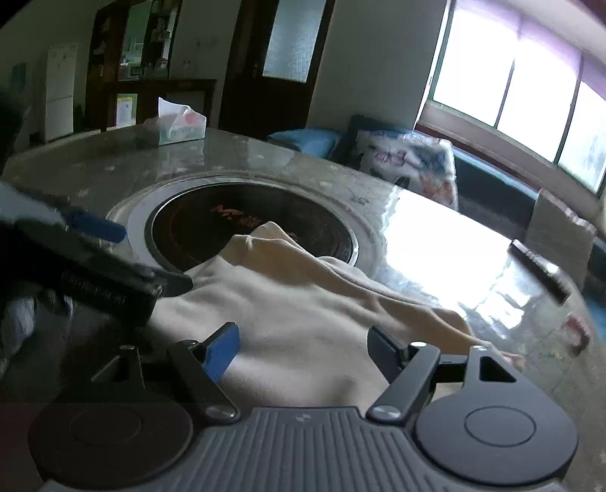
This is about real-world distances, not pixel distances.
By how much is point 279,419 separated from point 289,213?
0.310m

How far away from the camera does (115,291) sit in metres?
0.107

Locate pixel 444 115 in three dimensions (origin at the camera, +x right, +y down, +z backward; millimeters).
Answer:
(1201, -1241, -1924)

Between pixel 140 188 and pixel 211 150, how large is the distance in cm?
21.7

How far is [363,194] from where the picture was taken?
455mm

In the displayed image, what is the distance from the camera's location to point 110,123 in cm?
284.3

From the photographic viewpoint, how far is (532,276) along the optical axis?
0.377 m

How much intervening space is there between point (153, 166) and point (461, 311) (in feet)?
1.560

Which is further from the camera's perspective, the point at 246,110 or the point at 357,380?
the point at 246,110

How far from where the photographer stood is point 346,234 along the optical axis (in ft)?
1.104

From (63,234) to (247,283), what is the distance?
0.424ft

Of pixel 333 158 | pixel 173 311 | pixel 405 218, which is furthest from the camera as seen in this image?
pixel 333 158

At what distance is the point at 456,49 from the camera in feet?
5.458

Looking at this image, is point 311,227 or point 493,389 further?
point 311,227

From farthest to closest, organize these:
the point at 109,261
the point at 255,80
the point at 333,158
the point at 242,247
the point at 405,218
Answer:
the point at 255,80, the point at 333,158, the point at 405,218, the point at 242,247, the point at 109,261

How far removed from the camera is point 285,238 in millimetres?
262

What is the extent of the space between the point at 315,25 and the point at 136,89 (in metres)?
1.775

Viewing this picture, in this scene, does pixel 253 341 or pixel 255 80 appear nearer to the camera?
pixel 253 341

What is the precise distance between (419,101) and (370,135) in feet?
1.702

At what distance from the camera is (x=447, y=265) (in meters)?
0.326

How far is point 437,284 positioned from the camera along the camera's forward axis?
0.939 ft

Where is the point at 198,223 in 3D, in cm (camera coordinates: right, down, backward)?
(-11.3, -4.3, -29.2)

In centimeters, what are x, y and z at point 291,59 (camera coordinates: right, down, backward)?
(-9.2, -183.2, -205.3)
